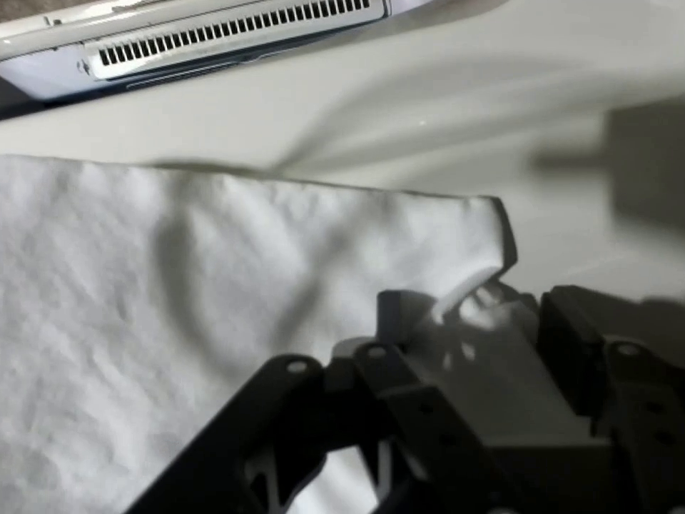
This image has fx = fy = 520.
How much is the distance from pixel (x=33, y=78) to pixel (x=381, y=357)? (Unit: cm) Format: JSON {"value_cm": 61.4}
What depth would a depth sensor at the camera report for pixel (x=33, y=78)? (Unit: cm) Format: JSON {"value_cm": 58.7}
the depth at pixel (x=326, y=87)? (Unit: cm) Format: JSON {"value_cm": 18.5}
I need the actual distance from pixel (x=56, y=164) to pixel (x=88, y=78), not the on-screen one. (Unit: cm) Format: JSON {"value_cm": 45.8}
What is the distance between the camera and pixel (x=56, y=164)? (Unit: cm) Format: JSON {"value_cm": 19.3}
